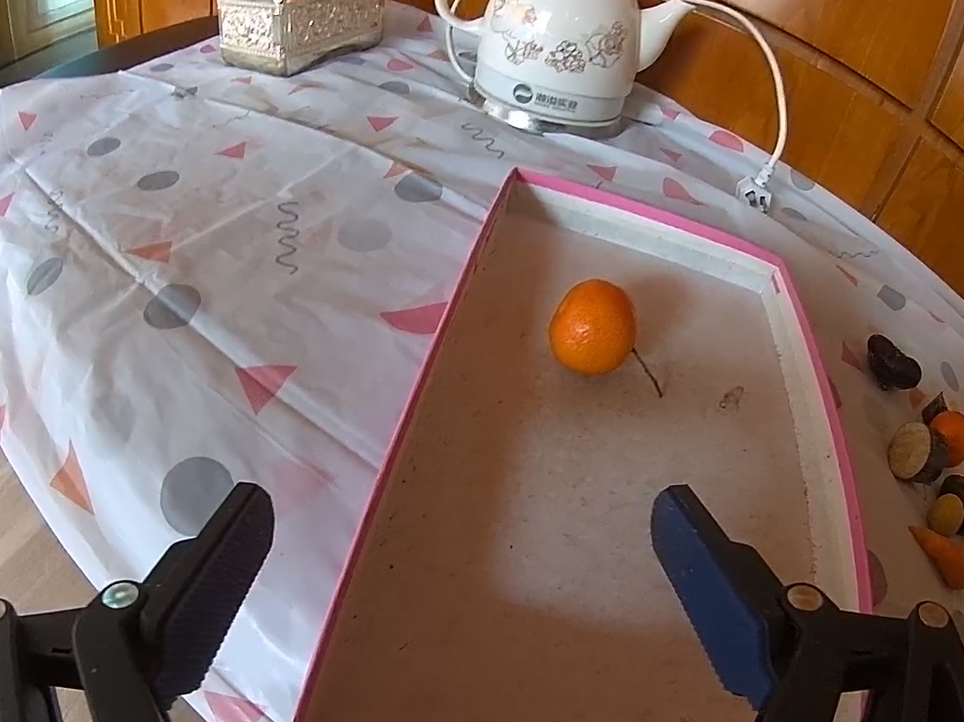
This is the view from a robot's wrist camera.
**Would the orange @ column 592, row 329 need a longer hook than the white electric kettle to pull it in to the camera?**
No

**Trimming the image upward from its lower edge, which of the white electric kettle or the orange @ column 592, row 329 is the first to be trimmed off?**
The orange

